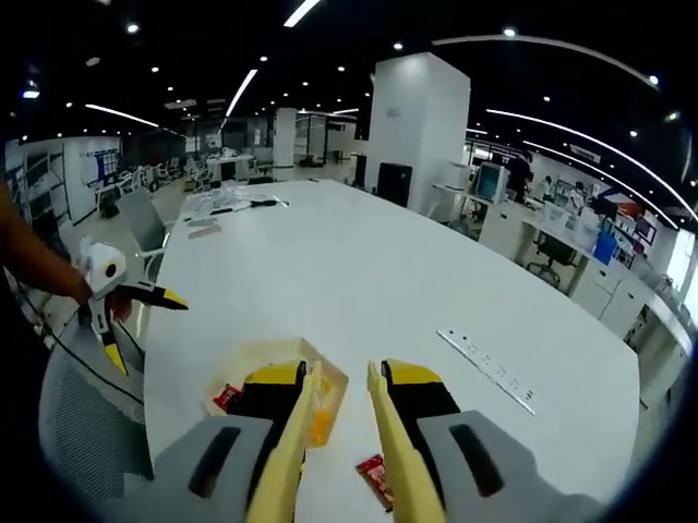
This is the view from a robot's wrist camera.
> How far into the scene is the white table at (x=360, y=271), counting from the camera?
About 2.1 ft.
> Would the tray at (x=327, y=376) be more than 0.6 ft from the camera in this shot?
Yes.
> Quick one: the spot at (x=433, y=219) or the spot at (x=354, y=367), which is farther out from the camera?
The spot at (x=433, y=219).
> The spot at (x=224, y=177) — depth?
About 15.4 ft.
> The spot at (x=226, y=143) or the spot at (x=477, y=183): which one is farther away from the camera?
The spot at (x=226, y=143).
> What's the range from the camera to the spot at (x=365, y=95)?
About 15.4 ft.
